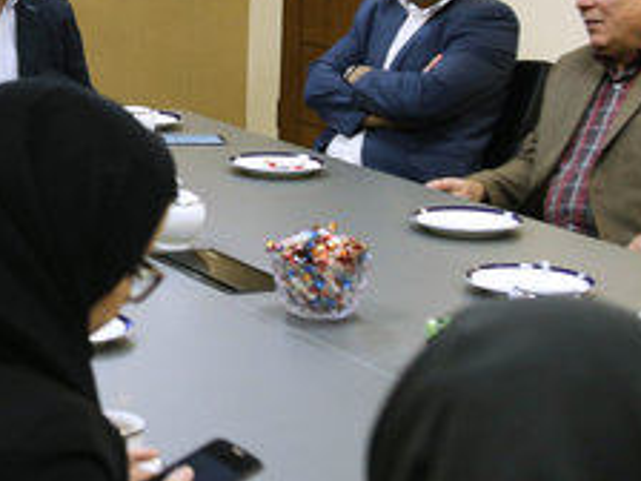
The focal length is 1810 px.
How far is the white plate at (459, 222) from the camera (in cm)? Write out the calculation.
Edge pixels: (411, 222), (520, 222)
Actual span ≈ 22.0 cm
Apparent span = 520 - 411 = 109 px
Depth = focal length · actual span / apparent span = 1810 · 22.0 / 109 = 365.3 cm
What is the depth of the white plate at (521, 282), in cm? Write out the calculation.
Edge pixels: (464, 282), (592, 278)
Actual span ≈ 22.2 cm
Apparent span = √((592 - 464)² + (282 - 278)²) = 128 px
Depth = focal length · actual span / apparent span = 1810 · 22.2 / 128 = 313.9 cm
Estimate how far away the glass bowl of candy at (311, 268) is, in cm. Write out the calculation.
Edge pixels: (267, 253), (369, 253)
Actual span ≈ 16.3 cm
Apparent span = 369 - 267 = 102 px
Depth = focal length · actual span / apparent span = 1810 · 16.3 / 102 = 289.2 cm
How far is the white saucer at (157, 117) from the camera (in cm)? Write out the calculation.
Edge pixels: (124, 110), (183, 120)
Actual span ≈ 16.2 cm
Apparent span = √((183 - 124)² + (120 - 110)²) = 60 px
Depth = focal length · actual span / apparent span = 1810 · 16.2 / 60 = 488.7 cm
